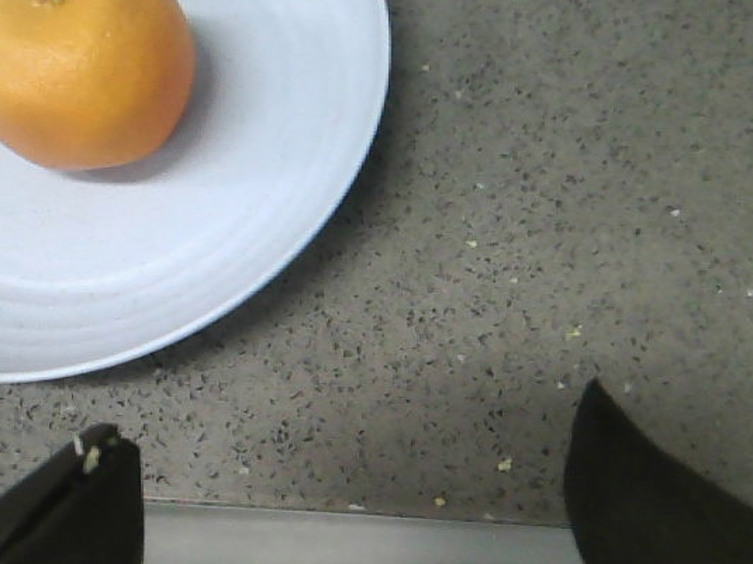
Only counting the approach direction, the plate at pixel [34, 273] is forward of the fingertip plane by 0.124 m.
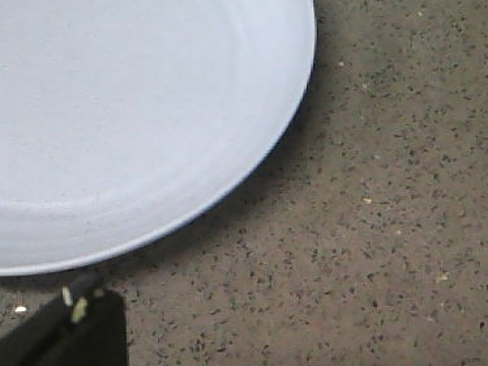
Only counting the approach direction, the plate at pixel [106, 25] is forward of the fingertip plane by 0.213 m.
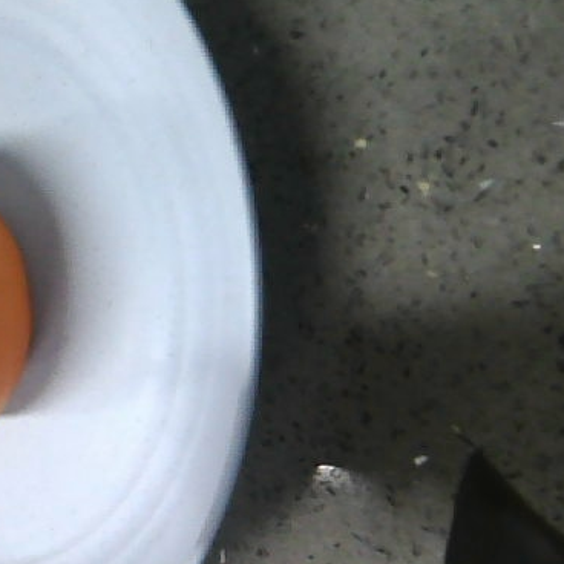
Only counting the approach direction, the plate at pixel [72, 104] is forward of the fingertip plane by 0.102 m.
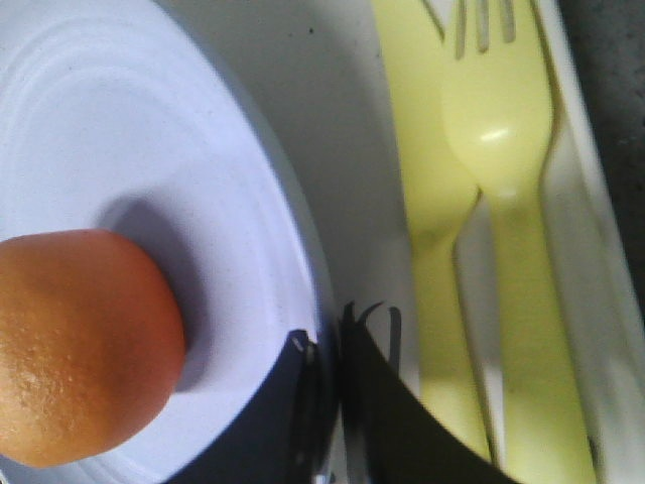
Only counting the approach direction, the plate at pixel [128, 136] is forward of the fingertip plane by 0.073 m.
